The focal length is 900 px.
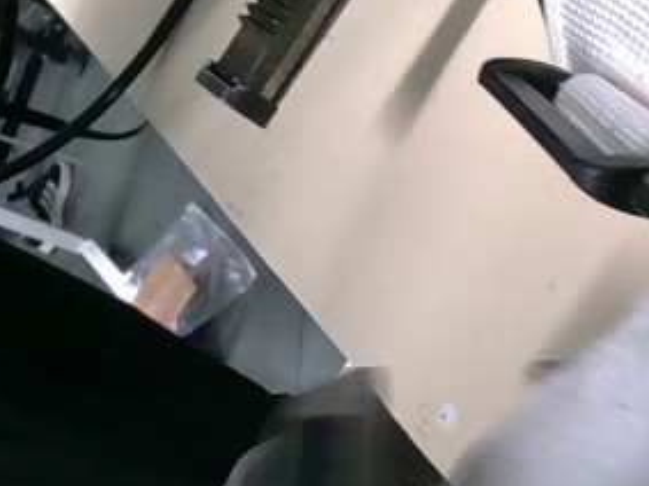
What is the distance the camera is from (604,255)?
0.468 ft

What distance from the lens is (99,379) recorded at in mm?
885

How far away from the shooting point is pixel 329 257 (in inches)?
7.94

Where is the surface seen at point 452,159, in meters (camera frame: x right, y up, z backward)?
(0.026, 0.016, -0.179)

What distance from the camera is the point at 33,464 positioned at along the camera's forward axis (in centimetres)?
80.9

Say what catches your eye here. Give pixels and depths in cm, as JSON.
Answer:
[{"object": "white strap", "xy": [624, 429], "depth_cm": 5.8}]

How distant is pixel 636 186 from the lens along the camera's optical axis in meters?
0.07

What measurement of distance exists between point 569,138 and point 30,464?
31.70 inches

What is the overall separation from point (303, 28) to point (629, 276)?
2.90 inches

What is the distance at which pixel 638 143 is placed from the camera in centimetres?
8.2

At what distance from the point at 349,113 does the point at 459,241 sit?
2.14 inches

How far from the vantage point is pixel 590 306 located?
0.14 meters

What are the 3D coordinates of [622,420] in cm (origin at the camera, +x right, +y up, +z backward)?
(2.0, -1.2, -5.8)

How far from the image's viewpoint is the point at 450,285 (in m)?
0.17
